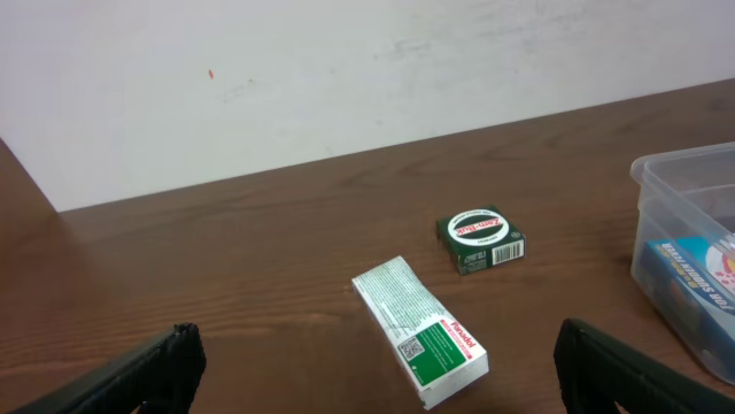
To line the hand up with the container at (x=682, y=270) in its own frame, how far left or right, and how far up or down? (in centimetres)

20.5 centimetres right; 7.1 centimetres down

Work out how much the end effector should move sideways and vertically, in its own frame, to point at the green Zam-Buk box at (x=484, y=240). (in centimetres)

10.3 centimetres right; 10.2 centimetres down

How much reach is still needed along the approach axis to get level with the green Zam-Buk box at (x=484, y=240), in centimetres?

~21.7 centimetres

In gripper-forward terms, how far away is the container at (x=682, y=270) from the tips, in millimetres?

~128 millimetres

